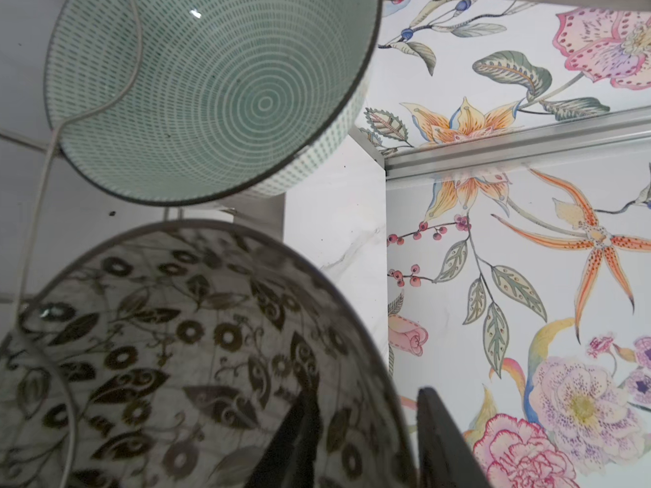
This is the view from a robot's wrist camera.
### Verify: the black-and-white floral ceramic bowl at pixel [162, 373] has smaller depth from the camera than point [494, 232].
yes

